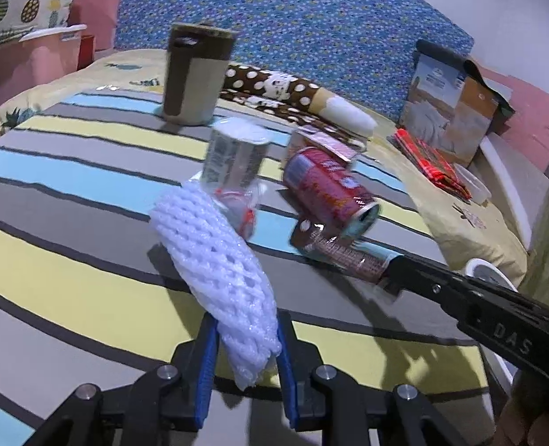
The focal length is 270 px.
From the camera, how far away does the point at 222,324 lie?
0.097 m

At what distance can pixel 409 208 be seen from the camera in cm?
36.0

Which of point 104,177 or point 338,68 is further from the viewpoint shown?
point 338,68

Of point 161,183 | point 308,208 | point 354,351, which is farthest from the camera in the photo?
point 308,208

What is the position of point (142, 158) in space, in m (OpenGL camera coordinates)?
(-0.126, 0.065, -0.239)

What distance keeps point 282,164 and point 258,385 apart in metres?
0.236

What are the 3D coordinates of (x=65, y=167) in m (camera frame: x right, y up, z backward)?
(-0.188, 0.057, -0.193)

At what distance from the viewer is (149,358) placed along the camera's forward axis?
110 mm

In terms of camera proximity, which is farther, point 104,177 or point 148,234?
point 104,177

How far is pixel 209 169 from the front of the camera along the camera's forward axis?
211 millimetres

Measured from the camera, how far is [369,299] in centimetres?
19.5

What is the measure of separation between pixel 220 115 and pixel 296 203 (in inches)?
8.51

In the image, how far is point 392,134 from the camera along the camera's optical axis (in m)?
1.169

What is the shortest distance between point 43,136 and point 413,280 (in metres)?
0.382

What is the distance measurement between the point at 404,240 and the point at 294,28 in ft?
4.266

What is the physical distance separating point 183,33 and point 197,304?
291 mm

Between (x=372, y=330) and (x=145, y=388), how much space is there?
0.156m

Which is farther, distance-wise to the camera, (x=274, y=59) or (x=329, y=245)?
(x=274, y=59)

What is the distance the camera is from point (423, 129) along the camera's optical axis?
1.169 meters

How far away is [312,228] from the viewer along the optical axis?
0.689 ft

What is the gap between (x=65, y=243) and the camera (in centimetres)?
13.9

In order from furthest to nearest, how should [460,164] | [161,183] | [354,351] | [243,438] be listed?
[460,164]
[161,183]
[354,351]
[243,438]

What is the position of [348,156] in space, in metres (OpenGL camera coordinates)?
(0.076, 0.069, -0.267)
